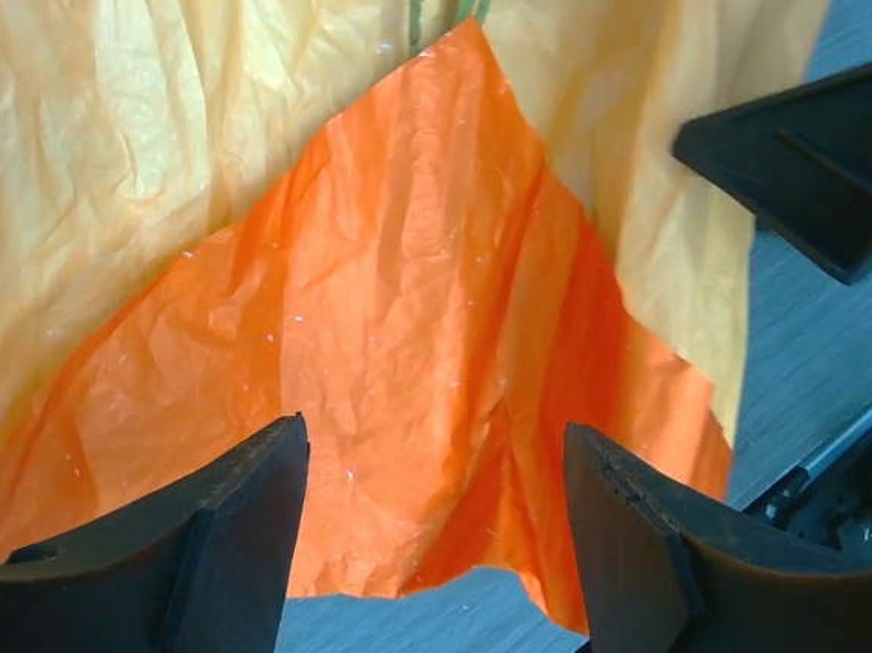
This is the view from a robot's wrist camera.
Along the viewing direction, how far away is the crinkled orange paper cone seen at (397,310)? A rough figure will do.
Answer: 27 cm
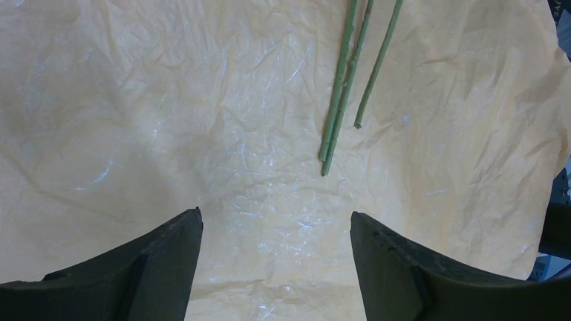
Along the viewing direction, how far away is the paper seen at (148,103)? A rough figure will do.
Answer: 20 cm
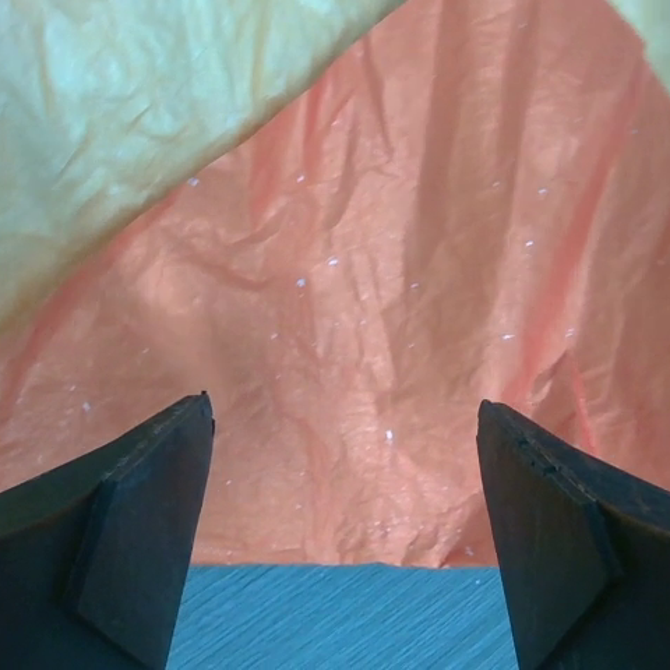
Along the viewing direction, how far away is the crinkled orange paper cone seen at (478,233)? A rough figure will do.
Answer: 25 cm
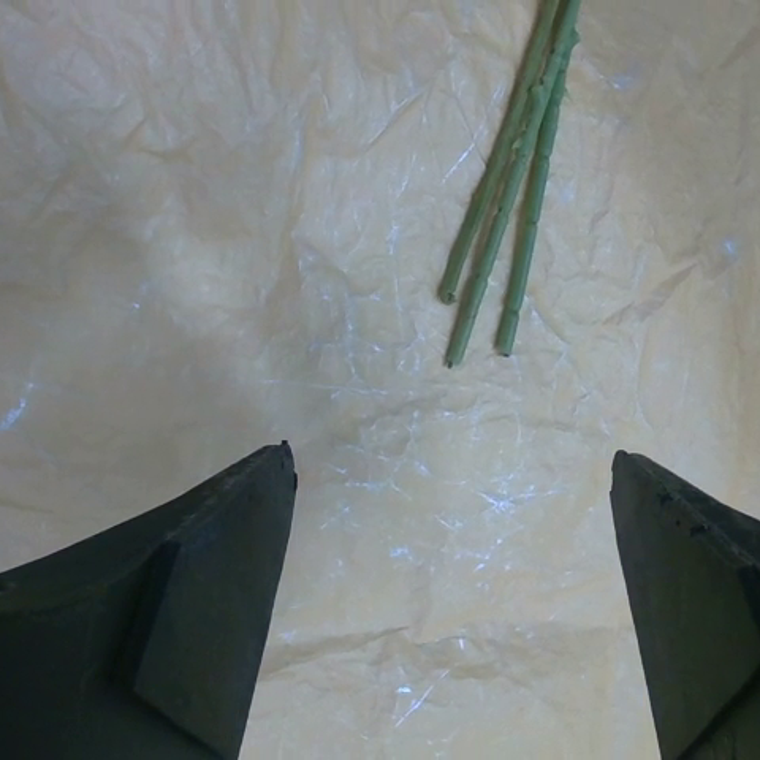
Along the viewing direction, how far away is the paper seen at (133,193)? A rough figure will do.
Answer: 18 cm
